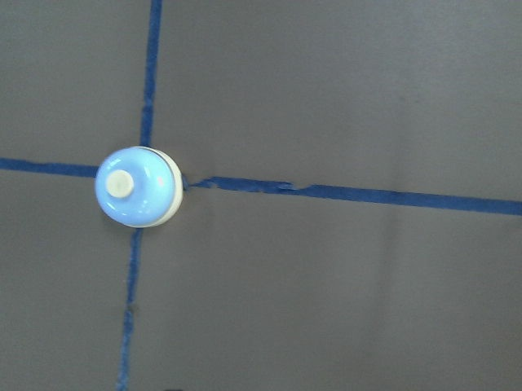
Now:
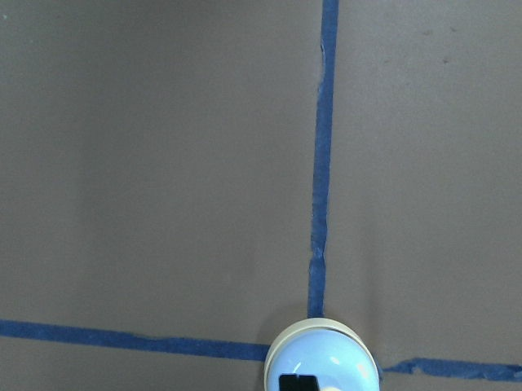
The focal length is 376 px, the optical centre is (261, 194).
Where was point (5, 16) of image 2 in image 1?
out of view
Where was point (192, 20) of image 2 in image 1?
out of view
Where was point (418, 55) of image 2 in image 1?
out of view
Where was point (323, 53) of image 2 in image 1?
out of view
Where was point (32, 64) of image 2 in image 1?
out of view
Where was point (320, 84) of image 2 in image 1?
out of view
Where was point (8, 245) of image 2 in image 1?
out of view
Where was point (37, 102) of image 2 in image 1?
out of view
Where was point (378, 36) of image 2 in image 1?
out of view
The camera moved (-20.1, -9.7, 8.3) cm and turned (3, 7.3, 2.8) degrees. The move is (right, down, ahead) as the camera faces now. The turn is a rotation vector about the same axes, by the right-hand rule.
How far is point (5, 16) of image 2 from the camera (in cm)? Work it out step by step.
Match in image 1: out of view, so can't triangulate
Depth ≈ 25.2 cm
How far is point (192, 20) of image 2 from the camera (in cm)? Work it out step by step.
Match in image 1: out of view, so can't triangulate
Depth ≈ 24.8 cm
